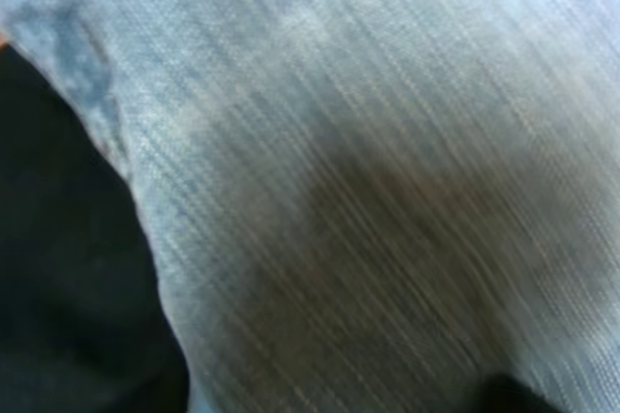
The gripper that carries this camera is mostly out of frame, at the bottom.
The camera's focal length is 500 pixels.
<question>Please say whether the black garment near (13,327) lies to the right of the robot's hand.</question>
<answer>no</answer>
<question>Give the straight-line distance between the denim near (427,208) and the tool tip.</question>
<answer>about 43 mm</answer>
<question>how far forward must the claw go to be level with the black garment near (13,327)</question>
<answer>about 36 mm</answer>
